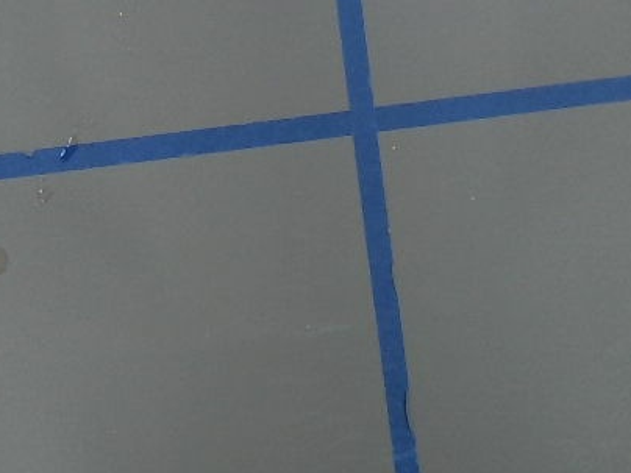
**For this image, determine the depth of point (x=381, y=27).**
0.294 metres

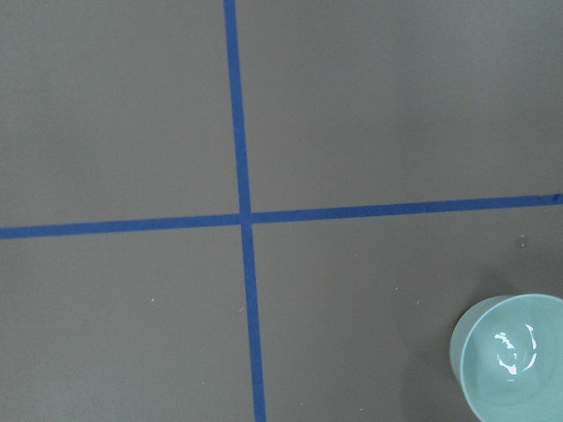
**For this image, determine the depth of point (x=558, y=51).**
0.375 metres

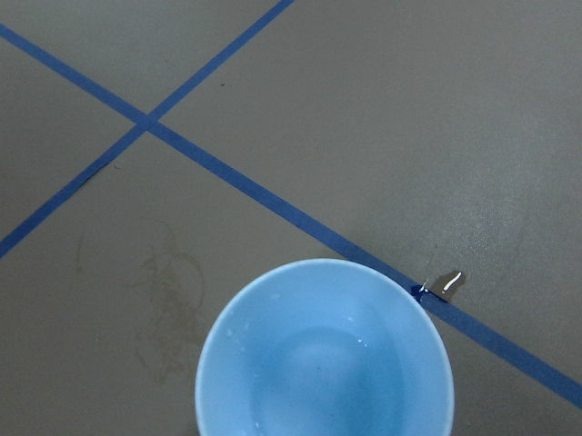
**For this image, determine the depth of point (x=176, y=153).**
0.278 metres

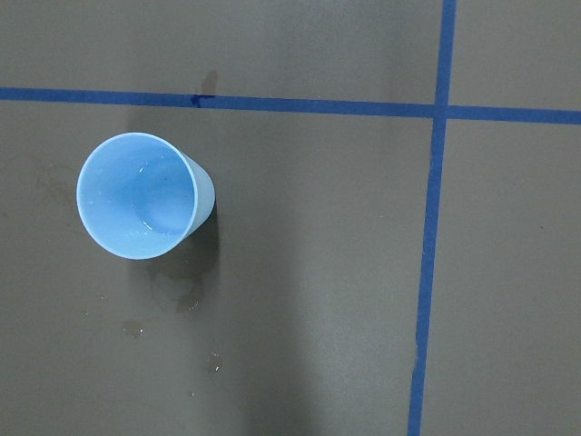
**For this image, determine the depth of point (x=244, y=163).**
0.334 metres

